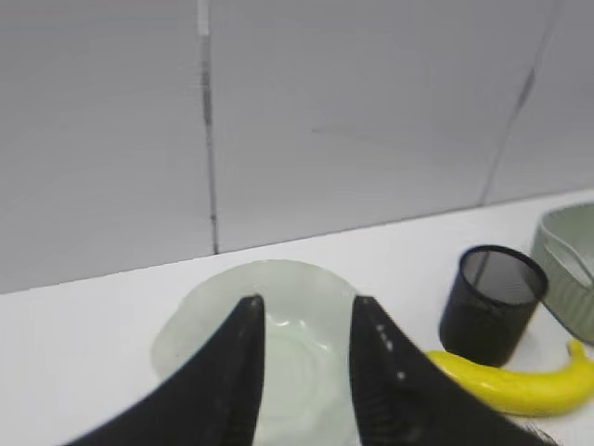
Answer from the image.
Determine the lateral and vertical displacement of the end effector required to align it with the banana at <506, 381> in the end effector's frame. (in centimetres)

Move the gripper 18.4 cm to the right and 22.0 cm down.

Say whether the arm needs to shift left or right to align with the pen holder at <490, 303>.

right

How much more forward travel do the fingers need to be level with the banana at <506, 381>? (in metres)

Approx. 0.232 m.

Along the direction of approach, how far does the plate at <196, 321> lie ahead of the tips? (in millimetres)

About 287 mm along the axis.

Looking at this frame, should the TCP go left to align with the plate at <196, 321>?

yes

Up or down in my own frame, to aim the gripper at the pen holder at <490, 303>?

The gripper should go down.

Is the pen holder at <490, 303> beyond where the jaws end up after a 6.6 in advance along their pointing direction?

yes

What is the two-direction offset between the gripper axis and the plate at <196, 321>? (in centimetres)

The sideways and vertical offset from the gripper's axis to the plate at <196, 321> is 10.6 cm to the left and 19.6 cm down.

